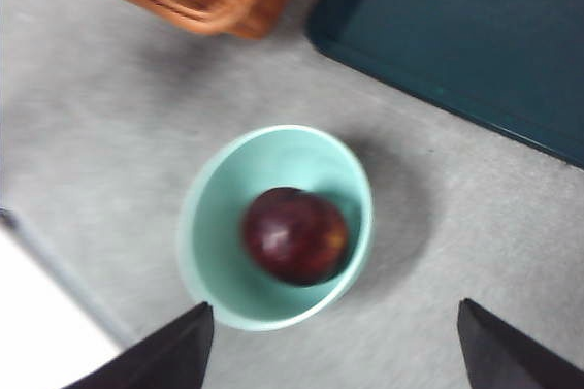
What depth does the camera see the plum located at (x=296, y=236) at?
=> 25.9 centimetres
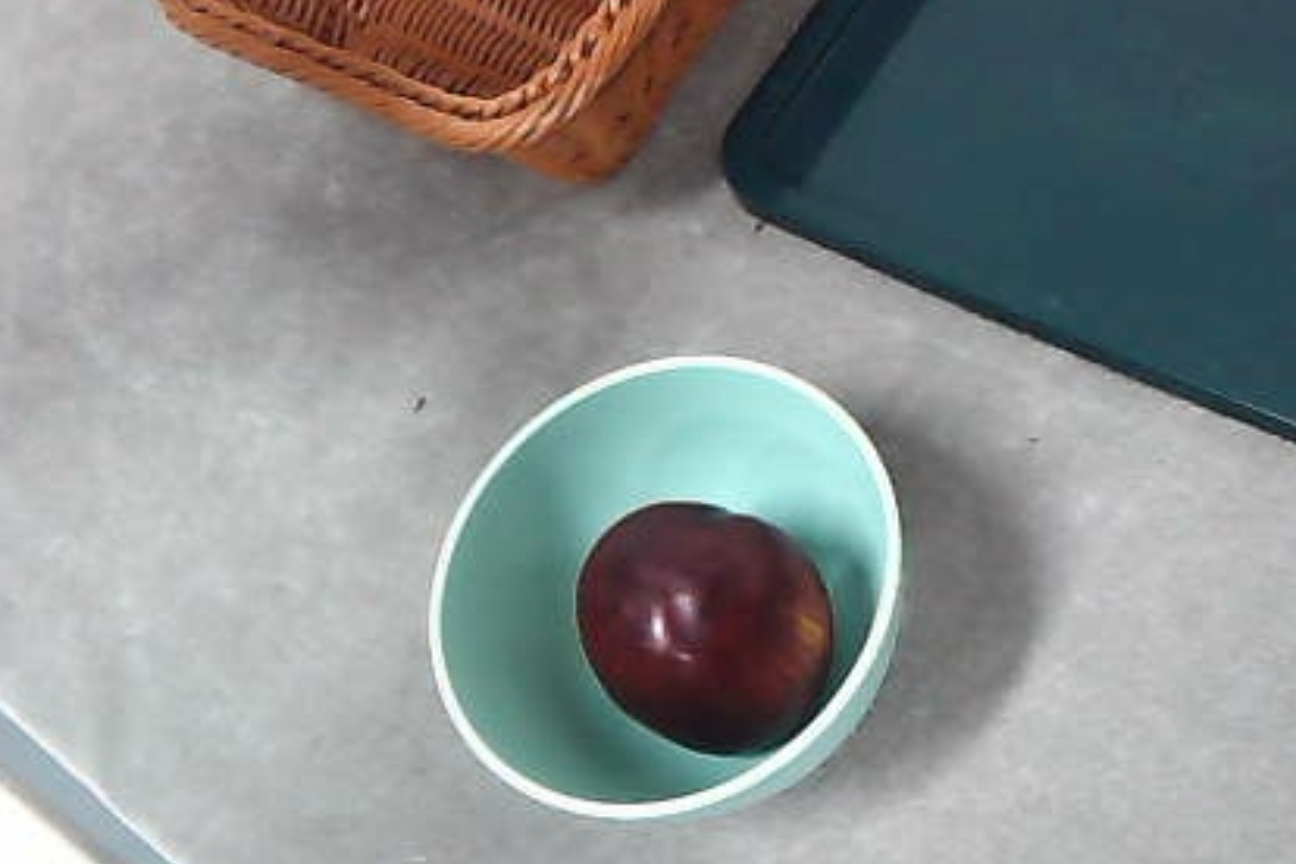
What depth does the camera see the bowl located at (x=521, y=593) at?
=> 36.7 centimetres
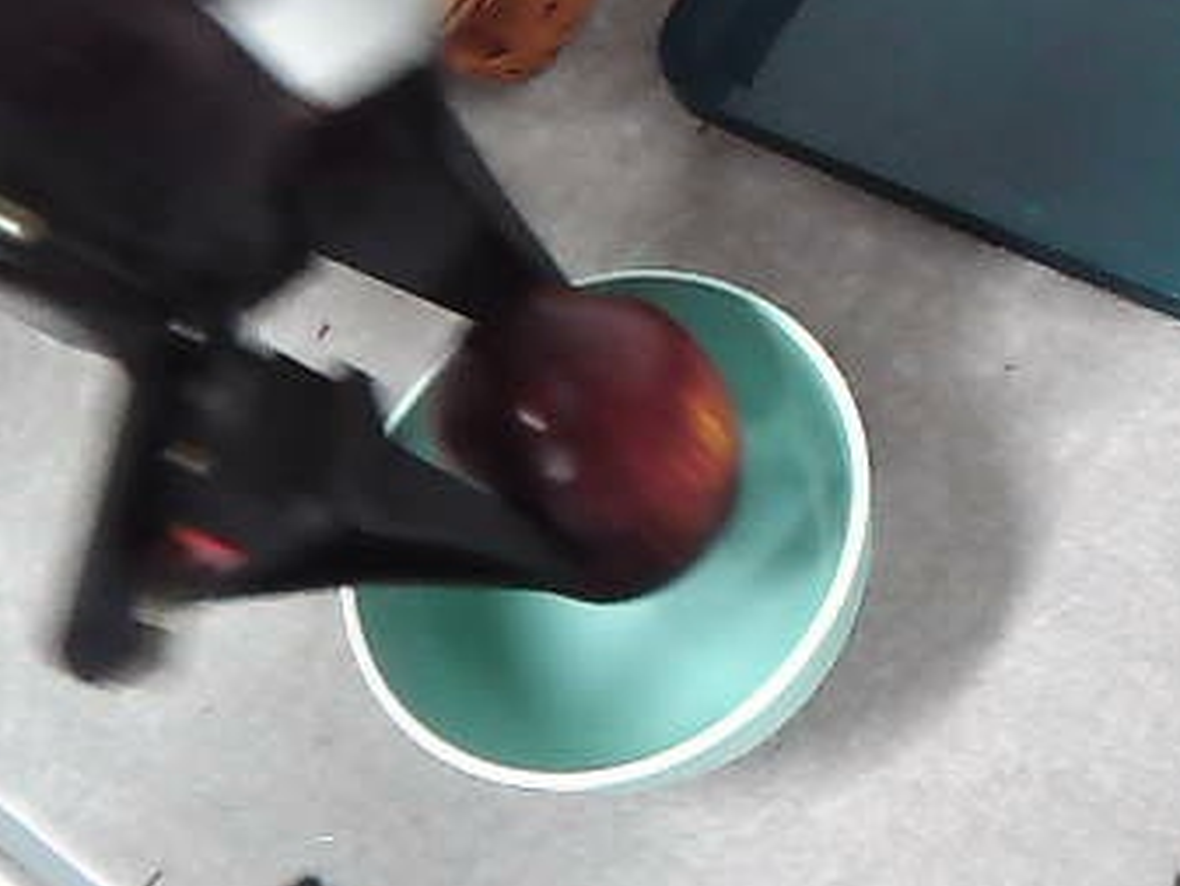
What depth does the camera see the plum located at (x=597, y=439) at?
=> 28.5 centimetres
